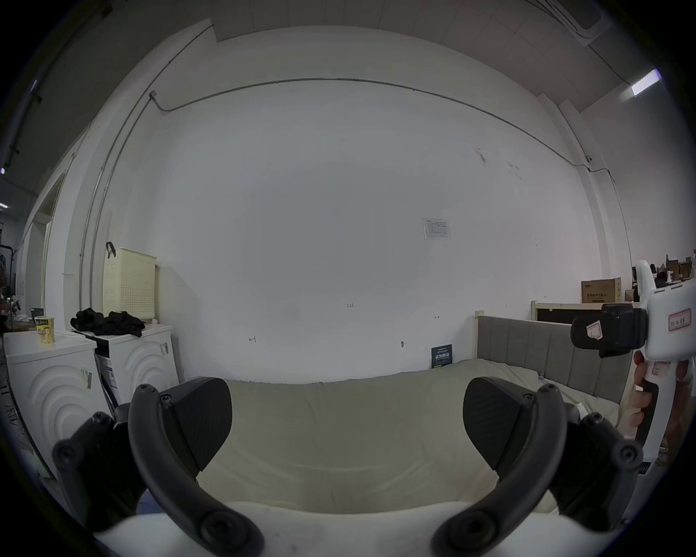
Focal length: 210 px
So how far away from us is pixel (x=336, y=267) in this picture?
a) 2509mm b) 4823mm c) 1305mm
c
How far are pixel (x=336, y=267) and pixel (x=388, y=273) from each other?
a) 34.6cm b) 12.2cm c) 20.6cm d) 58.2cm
a
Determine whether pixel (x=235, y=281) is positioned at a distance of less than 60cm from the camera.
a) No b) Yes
a
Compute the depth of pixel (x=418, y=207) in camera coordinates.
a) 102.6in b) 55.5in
b
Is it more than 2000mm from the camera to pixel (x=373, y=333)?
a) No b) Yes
a
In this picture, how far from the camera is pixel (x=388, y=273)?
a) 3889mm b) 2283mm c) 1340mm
c
